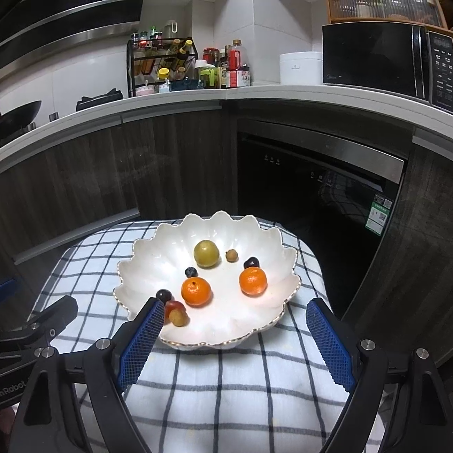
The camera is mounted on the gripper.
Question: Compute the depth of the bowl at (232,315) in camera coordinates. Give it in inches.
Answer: 12.3 in

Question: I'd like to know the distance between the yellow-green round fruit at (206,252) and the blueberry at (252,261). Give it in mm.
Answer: 84 mm

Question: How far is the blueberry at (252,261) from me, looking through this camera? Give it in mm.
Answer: 375 mm

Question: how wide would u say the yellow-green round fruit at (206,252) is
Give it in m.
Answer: 0.047 m

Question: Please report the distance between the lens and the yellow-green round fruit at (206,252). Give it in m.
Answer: 0.382 m

